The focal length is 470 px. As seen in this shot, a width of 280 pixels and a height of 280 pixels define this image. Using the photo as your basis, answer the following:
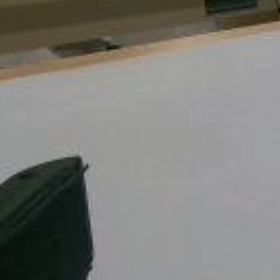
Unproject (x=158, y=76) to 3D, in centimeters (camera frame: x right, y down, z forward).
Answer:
(1.9, -6.1, 46.0)

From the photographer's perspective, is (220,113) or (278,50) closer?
(220,113)

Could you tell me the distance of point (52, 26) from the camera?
153.9cm

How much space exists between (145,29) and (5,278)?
5.261ft

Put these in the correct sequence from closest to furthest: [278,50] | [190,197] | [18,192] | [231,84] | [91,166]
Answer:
[18,192], [190,197], [91,166], [231,84], [278,50]

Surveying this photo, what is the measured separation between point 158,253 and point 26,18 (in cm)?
136.9

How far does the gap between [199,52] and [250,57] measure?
0.192 feet

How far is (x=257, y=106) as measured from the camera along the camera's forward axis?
381mm

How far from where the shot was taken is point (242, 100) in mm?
395

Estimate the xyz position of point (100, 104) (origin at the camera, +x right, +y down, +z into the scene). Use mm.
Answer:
(-31, -30, 418)

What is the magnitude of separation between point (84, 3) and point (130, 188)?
1.320 meters

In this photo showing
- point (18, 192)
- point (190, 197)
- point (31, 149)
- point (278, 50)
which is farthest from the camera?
point (278, 50)

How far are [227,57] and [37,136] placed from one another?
0.216m

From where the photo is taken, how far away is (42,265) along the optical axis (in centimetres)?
8.0

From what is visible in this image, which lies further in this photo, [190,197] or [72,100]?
[72,100]

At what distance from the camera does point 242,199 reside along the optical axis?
274mm

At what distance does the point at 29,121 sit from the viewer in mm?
404

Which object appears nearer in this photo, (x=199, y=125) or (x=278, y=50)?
(x=199, y=125)

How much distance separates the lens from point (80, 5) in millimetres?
1531

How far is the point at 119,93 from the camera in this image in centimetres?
43.5

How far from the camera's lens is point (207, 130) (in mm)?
354

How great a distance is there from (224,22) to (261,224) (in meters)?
1.547

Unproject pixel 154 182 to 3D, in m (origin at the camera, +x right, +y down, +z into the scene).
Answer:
(0.010, 0.027, 0.304)
